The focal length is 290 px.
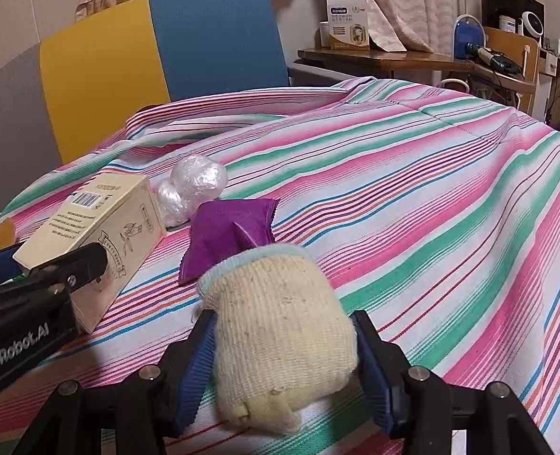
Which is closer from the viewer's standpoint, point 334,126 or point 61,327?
point 61,327

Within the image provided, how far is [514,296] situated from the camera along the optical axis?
0.11m

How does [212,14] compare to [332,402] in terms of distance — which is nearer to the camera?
[332,402]

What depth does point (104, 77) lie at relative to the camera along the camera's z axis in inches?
25.23

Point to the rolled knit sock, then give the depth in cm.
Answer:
[280,329], 9.3 cm

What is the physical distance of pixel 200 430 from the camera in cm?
9.6

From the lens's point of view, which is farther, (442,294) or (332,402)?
(442,294)

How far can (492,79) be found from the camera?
3.433 ft

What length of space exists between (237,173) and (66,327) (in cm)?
20.8

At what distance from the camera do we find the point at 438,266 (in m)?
0.15

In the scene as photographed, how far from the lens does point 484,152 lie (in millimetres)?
262

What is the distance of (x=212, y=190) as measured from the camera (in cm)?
20.1

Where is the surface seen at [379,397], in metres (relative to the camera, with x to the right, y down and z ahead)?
(0.029, 0.049, 0.071)

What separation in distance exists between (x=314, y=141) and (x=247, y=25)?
2.265 feet

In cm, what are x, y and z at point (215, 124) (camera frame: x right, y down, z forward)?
(-8.4, -13.4, 35.6)

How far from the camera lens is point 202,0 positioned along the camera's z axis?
660 millimetres

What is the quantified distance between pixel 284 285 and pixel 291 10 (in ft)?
4.23

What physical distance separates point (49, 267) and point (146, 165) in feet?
0.75
